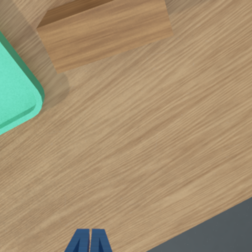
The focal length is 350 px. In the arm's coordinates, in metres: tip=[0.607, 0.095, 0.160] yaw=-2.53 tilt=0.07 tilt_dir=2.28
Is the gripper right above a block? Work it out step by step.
Block: at (101, 29)
Where the gripper would land: (106, 28)
Offset right in the picture ~ -0.006 m
Offset up in the picture ~ -0.001 m
Picture right, in the arm's axes = (cos(yaw), sin(yaw)) = (cos(-2.53), sin(-2.53)) = (-0.819, -0.574)
Picture up, in the arm's axes = (-sin(yaw), cos(yaw)) = (0.574, -0.819)
Move = offset right * picture right + offset up * picture up = -0.006 * (-0.819, -0.574) + (-0.001) * (0.574, -0.819) = (0.004, 0.004) m
New position = tip + move = (0.607, 0.095) + (0.004, 0.004) = (0.611, 0.099) m
Length of the move = sqrt(0.004**2 + 0.004**2) = 0.006 m
Lined up (within 0.02 m)? 0.006 < 0.02, so yes
